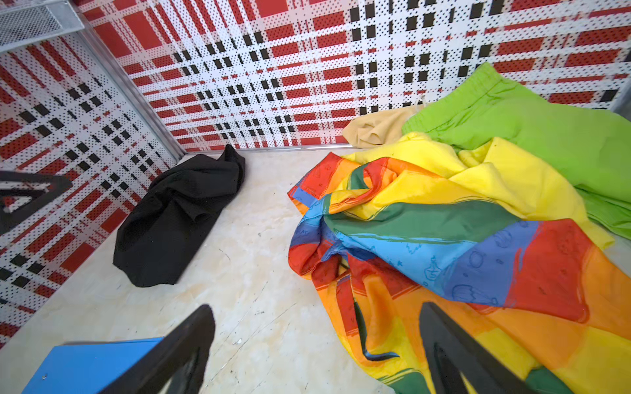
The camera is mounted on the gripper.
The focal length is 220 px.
Question: Measure the spot at (128,202) to the spot at (514,371), straight line. In centimetres, please.
Answer: 94.7

Question: Compared with the spot at (573,240), is the spot at (187,272) closer to the camera? (yes/no)
Answer: no

Question: Say which is nearer to the lens: the spot at (244,378) or the spot at (106,118).
Answer: spot at (244,378)

Question: Please report the distance between the lens and the spot at (128,202). In centimetres, please.
Answer: 70.5

Question: Distance of the spot at (514,371) from the lens in centimetres?
Answer: 20.8

Question: Determine whether the spot at (145,182) is located at a distance greater than 200 centimetres from the camera. (yes/no)
Answer: no

